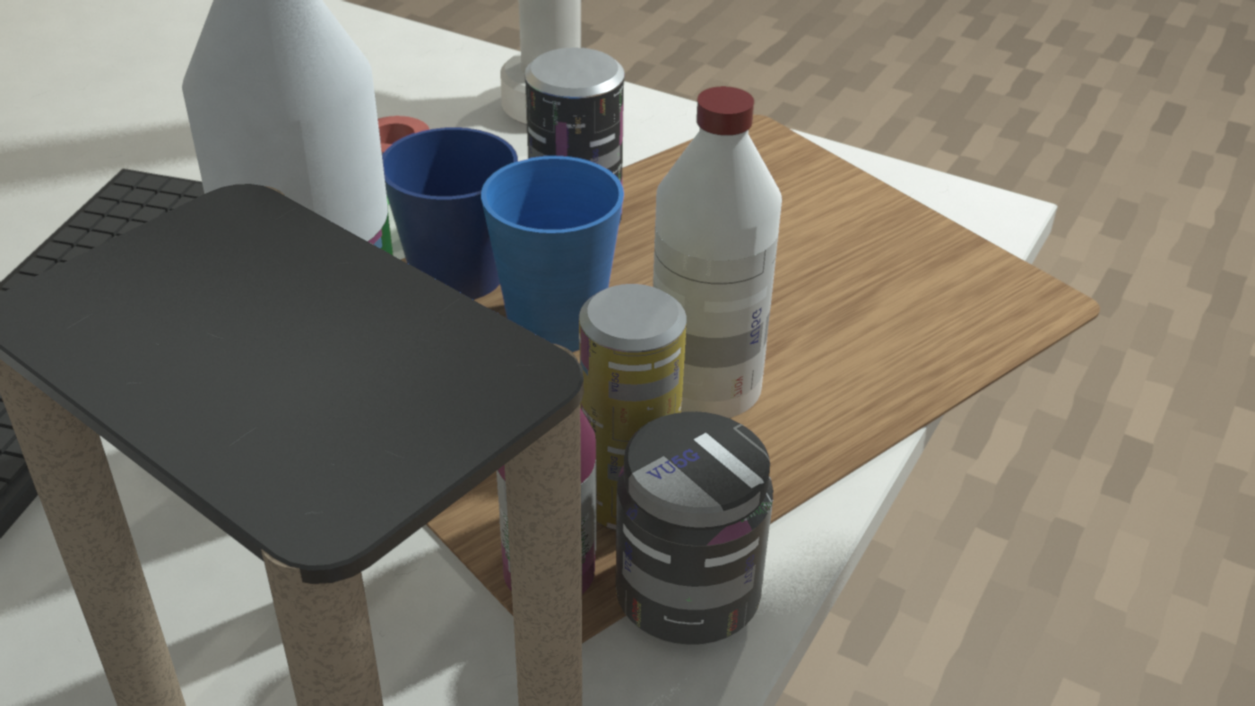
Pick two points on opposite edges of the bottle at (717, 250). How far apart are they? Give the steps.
True span ≈ 6.7 cm
Opposite edges: (654, 244), (775, 256)
Span in pixels = √((775 − 654)² + (256 − 244)²) = 122 px
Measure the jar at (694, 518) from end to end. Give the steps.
True span ≈ 11.5 cm
Opposite edges: (692, 644), (696, 411)
Span in pixels = √((696 − 692)² + (644 − 411)²) = 233 px
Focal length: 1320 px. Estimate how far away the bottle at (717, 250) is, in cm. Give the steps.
Distance = focal length × true span ÷ span in pixels = 1320 × 6.7 ÷ 122 = 72.5 cm
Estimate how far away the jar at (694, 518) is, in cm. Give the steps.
Distance = focal length × true span ÷ span in pixels = 1320 × 11.5 ÷ 233 = 65.2 cm
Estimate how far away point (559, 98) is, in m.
0.86
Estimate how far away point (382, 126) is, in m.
1.02
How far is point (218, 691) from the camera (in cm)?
63.8
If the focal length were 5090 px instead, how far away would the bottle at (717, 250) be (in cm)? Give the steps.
Distance = focal length × true span ÷ span in pixels = 5090 × 6.7 ÷ 122 = 279.5 cm
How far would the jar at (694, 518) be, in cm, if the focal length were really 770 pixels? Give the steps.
Distance = focal length × true span ÷ span in pixels = 770 × 11.5 ÷ 233 = 38.0 cm
